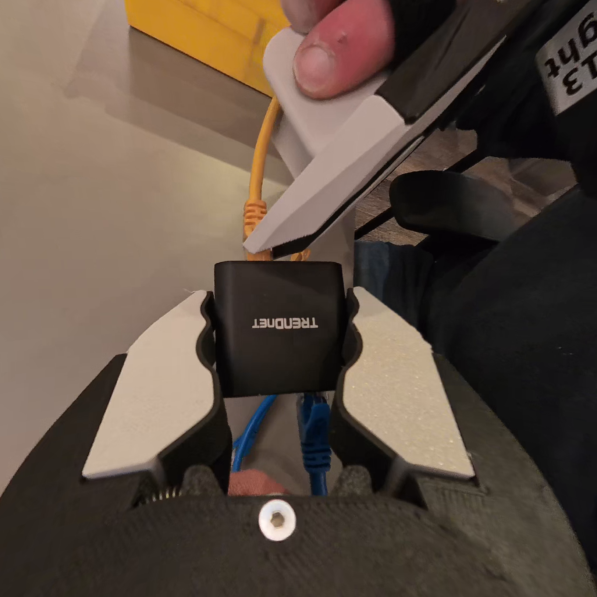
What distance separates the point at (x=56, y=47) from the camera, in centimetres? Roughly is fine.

29

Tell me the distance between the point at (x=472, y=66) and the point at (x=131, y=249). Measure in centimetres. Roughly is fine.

26

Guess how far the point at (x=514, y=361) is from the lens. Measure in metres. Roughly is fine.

0.28

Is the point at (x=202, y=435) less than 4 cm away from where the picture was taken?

No.

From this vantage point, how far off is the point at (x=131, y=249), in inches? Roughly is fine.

10

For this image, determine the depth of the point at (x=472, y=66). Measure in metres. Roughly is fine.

0.10

